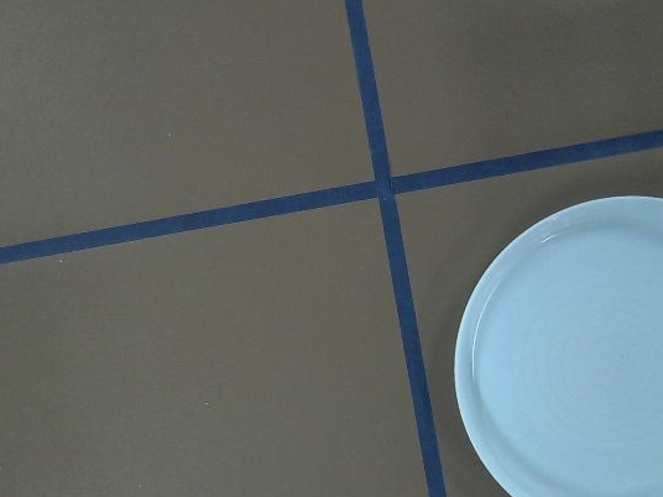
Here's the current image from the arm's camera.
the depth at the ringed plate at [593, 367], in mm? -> about 332 mm
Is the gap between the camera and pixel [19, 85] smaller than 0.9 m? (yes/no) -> yes
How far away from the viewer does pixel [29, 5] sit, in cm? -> about 35.6 cm
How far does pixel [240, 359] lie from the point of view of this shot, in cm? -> about 34.6 cm
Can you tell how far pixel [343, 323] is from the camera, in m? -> about 0.345 m
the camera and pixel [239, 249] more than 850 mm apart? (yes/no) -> no
